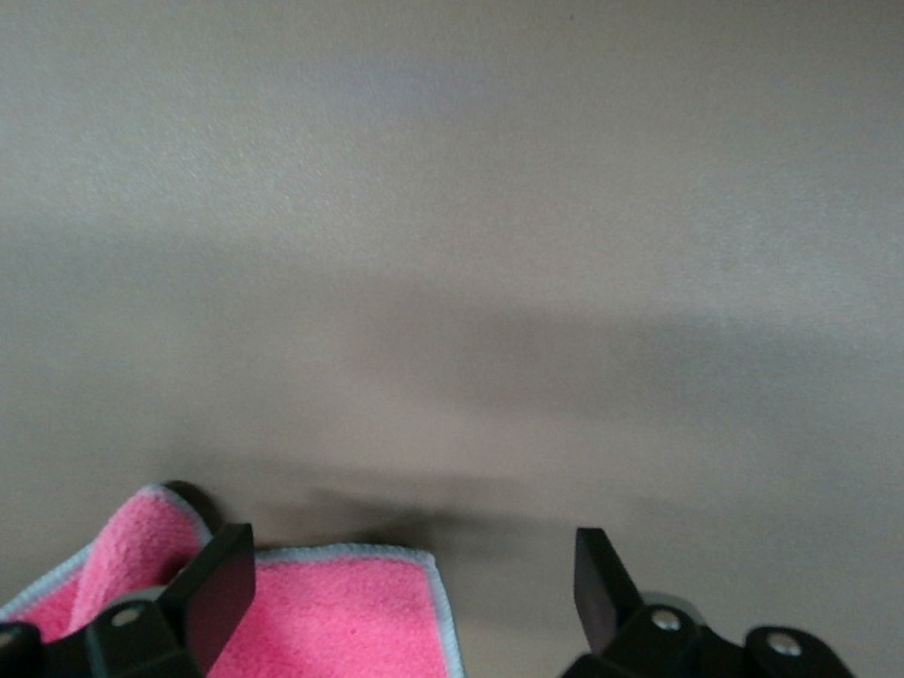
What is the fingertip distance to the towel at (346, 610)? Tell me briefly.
Distance from the fingertips to the towel at (346, 610): 1.9 in.
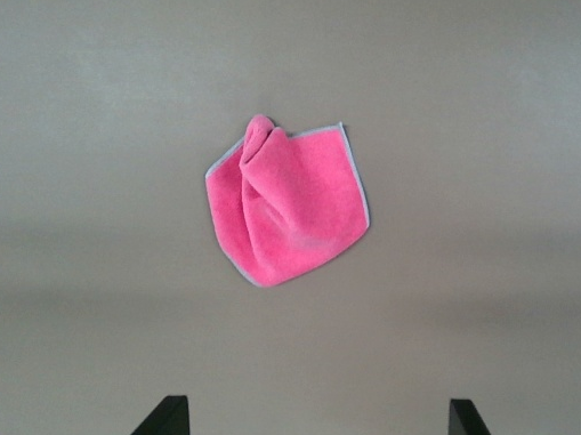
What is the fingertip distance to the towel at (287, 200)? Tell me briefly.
Distance from the fingertips to the towel at (287, 200): 12.9 in.
